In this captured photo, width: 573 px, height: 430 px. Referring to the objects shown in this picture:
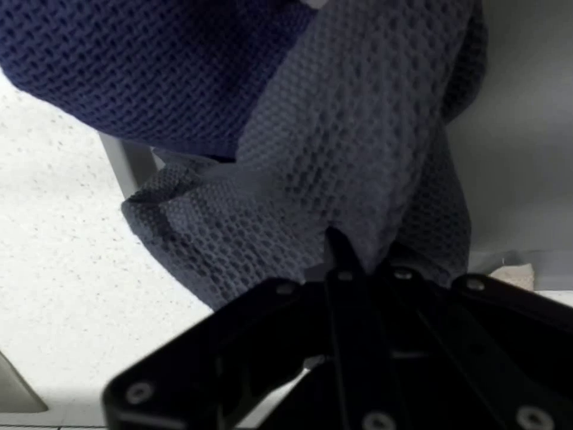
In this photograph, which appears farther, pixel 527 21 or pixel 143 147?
pixel 143 147

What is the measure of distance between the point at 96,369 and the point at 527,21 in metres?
0.443

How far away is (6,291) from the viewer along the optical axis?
360mm

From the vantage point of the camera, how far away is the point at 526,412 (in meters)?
0.074

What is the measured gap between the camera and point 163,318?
14.44 inches

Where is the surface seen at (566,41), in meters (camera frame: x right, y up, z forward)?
(0.130, 0.081, 0.206)

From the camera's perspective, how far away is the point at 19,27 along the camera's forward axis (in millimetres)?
147

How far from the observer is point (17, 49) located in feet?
0.497

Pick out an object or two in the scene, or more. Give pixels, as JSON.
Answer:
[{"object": "dark grey cloth", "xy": [338, 132]}]

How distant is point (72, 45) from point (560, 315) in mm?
174

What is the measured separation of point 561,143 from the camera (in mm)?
239

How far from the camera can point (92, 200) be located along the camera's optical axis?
291 mm

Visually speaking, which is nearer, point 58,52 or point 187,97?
point 58,52

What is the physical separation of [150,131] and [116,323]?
24.6 centimetres

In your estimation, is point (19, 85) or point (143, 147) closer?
point (19, 85)

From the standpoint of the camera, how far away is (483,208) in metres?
0.269

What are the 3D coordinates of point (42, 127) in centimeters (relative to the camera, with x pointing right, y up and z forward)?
(-14.8, 5.3, 25.7)

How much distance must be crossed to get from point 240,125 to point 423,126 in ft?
0.301
